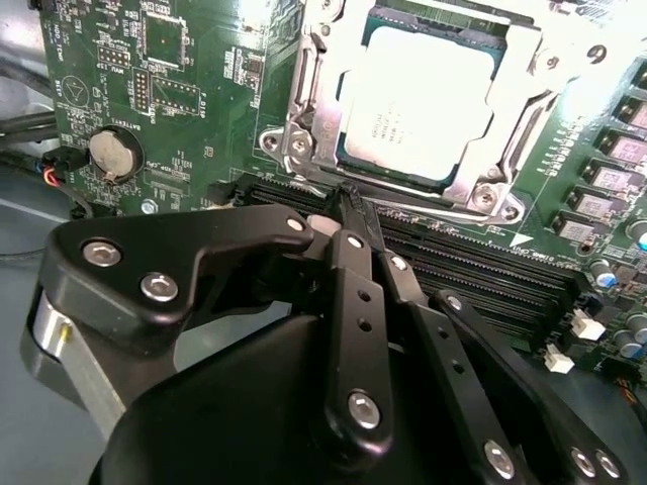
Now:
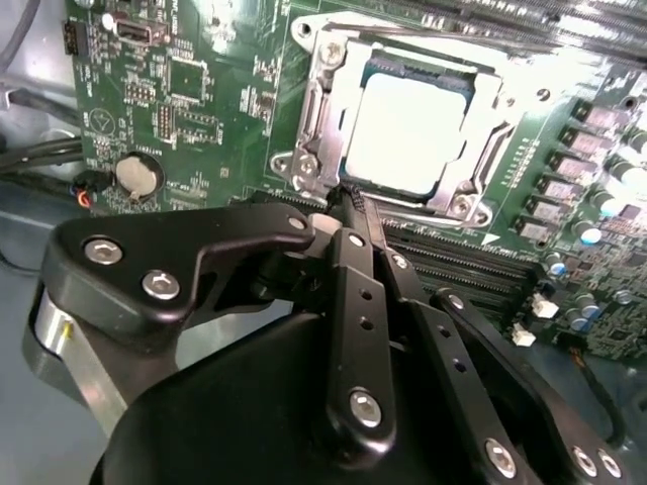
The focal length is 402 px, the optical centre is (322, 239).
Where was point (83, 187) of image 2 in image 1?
[51, 164]
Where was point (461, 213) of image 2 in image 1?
[485, 206]
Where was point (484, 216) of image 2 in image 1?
[514, 211]
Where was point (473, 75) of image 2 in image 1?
[505, 28]
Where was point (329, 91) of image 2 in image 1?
[324, 51]
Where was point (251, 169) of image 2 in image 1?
[237, 147]
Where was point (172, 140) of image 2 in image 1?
[150, 113]
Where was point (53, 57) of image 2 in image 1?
[25, 18]
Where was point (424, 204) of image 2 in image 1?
[440, 194]
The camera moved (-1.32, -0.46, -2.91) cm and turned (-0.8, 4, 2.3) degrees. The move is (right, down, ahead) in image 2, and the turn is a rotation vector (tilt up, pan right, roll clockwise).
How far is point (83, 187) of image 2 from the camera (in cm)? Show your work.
Same point in image 1: (51, 164)
Lens distortion: small
Without the rotation = (51, 164) rotated by (0.8, -4, -2.3) degrees = (4, 166)
Disparity in x = 4 - 83 = -79 px
Pixels from centre = 4 - 322 = -318 px
Depth = (focal length * move right - pixels from centre * move ahead) / disparity = (402 * (-1.32) - (-318) * (-2.91)) / (-79) = (-530.64 - 925.38) / (-79) = -1456.02 / (-79) = 18.4 cm
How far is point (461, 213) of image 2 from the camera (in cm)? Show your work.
Same point in image 1: (485, 206)
Lens distortion: small
Without the rotation = (485, 206) rotated by (0.8, -4, -2.3) degrees = (452, 195)
Disparity in y = 195 - 213 = -18 px
Pixels from centre = 195 - 239 = -44 px
Depth = (focal length * move down - pixels from centre * move ahead) / disparity = (402 * (-0.46) - (-44) * (-2.91)) / (-18) = (-184.92 - 128.04) / (-18) = -312.96 / (-18) = 17.4 cm
